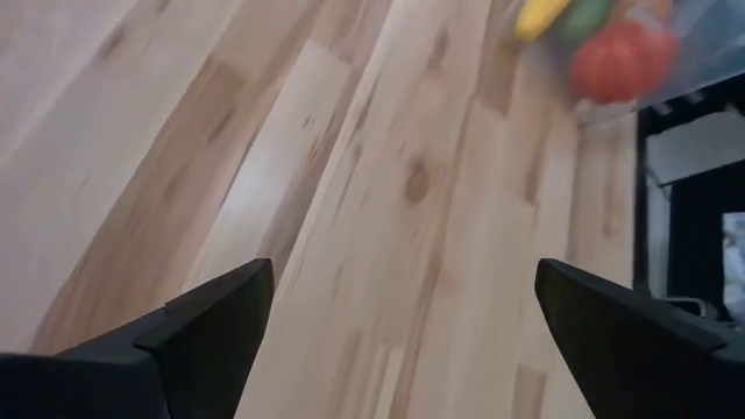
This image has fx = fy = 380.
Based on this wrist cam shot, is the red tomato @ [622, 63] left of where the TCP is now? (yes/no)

No.

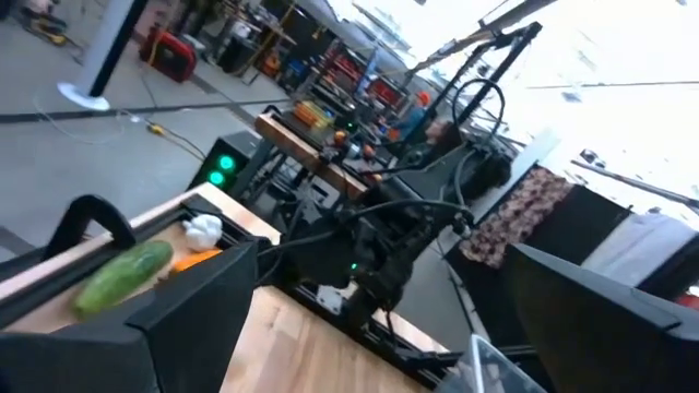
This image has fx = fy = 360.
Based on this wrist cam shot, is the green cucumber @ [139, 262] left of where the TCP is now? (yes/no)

Yes.

